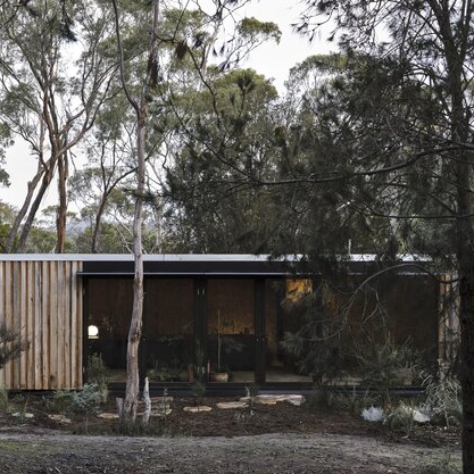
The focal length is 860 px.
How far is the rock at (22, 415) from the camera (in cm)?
1073.0
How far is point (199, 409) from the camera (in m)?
11.71
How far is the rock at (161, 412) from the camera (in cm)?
1125.0
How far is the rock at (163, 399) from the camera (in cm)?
1223.8
